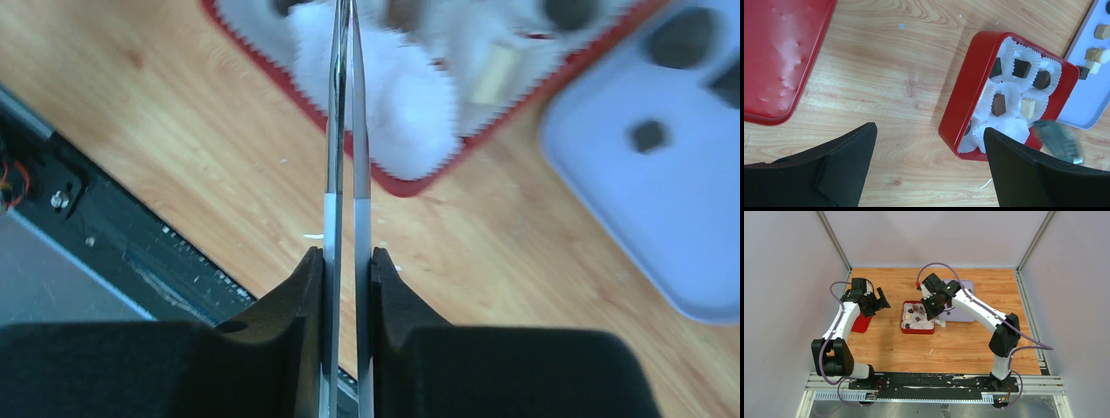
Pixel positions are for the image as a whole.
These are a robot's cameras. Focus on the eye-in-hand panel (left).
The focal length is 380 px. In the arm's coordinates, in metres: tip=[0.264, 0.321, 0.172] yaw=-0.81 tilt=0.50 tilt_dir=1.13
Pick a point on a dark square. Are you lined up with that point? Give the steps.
Dark square: at (649, 135)
Spot straight below the gripper: (393, 166)
Offset right in the image ≈ 0.163 m
Offset up in the image ≈ 0.026 m
Image right, in the arm's axes = (cos(yaw), sin(yaw)) = (cos(-0.81), sin(-0.81)) = (0.689, -0.724)
Image up, in the arm's axes = (-sin(yaw), cos(yaw)) = (0.724, 0.689)
Move = offset right × image right + offset up × image up = 0.163 × (0.689, -0.724) + 0.026 × (0.724, 0.689) = (0.131, -0.100) m
Goal = tip + move = (0.264, 0.321) + (0.131, -0.100) = (0.395, 0.221) m
Distance to move = √(0.131² + (-0.100)²) = 0.165 m
Lined up (within 0.02 m)? 0.165 ≥ 0.02, so no
